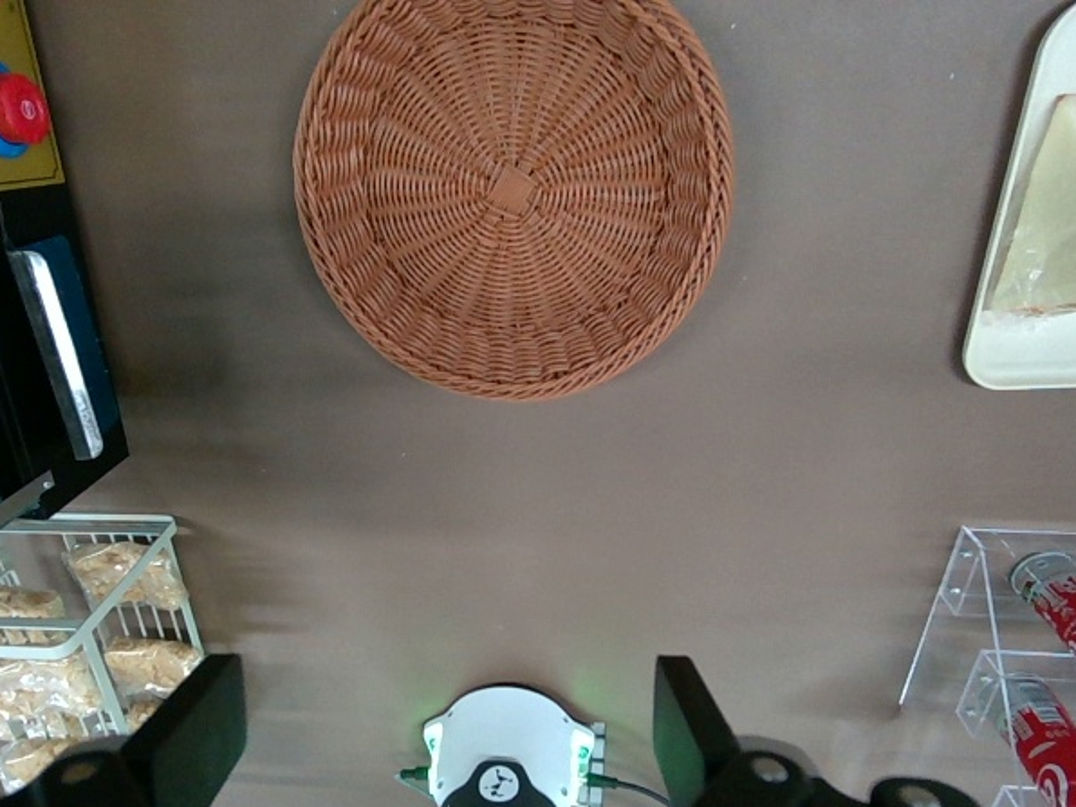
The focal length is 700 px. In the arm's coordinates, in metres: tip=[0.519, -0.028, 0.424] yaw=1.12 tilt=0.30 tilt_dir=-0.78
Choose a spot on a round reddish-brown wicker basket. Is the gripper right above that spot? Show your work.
Round reddish-brown wicker basket: pixel (511, 163)
Where the gripper would land: (539, 279)
Error right in the picture ≈ -0.020 m
Error up in the picture ≈ 0.083 m
Picture right, in the arm's axes = (cos(yaw), sin(yaw)) = (cos(1.12), sin(1.12)) = (0.436, 0.900)
Picture up, in the arm's axes = (-sin(yaw), cos(yaw)) = (-0.900, 0.436)
Move = error right · picture right + error up · picture up = -0.020 · (0.436, 0.900) + 0.083 · (-0.900, 0.436) = (-0.083, 0.018) m
Goal = tip + move = (0.519, -0.028) + (-0.083, 0.018) = (0.436, -0.010) m
Distance to move = √((-0.083)² + 0.018²) = 0.085 m
Lined up (within 0.02 m)? 0.085 ≥ 0.02, so no
